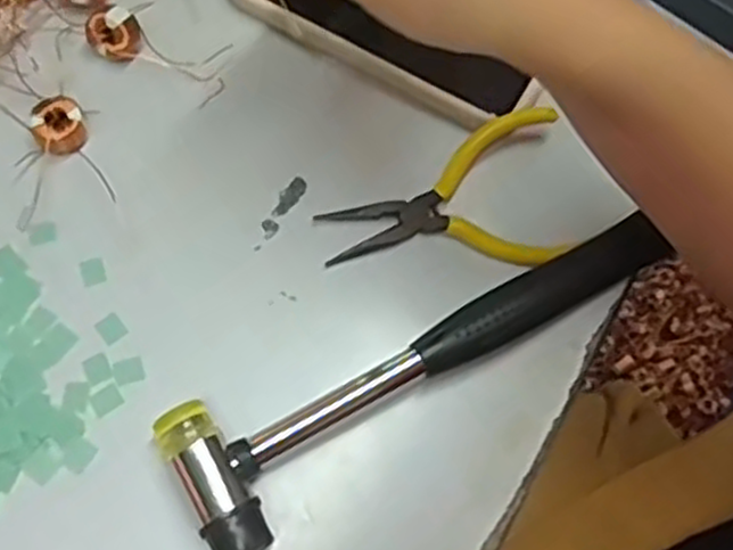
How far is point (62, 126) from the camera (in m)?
0.387
